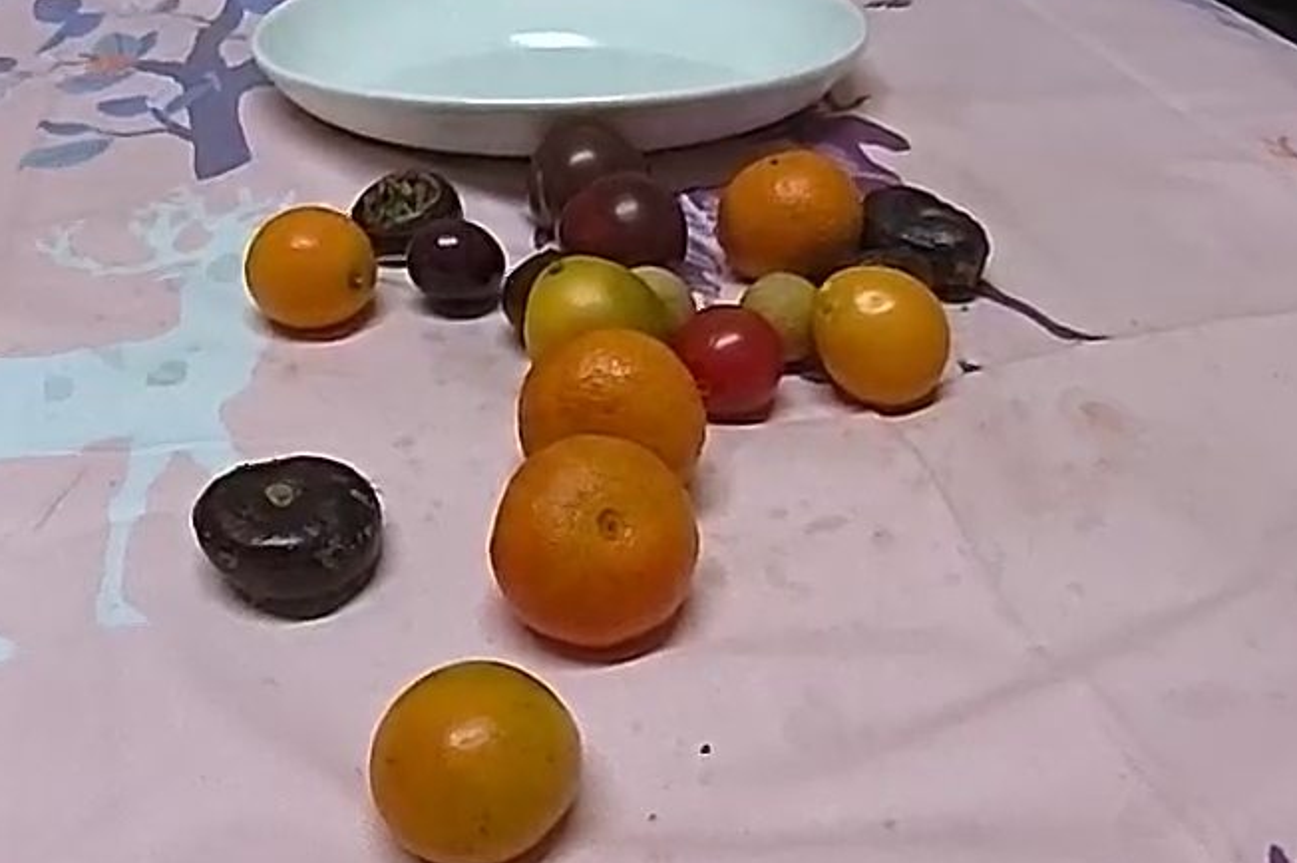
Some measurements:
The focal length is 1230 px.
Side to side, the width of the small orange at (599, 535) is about 42 millimetres.
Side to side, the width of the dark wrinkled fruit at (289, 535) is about 41 millimetres.
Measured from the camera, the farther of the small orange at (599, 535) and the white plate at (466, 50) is the white plate.
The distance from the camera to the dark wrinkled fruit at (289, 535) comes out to 264 millimetres.
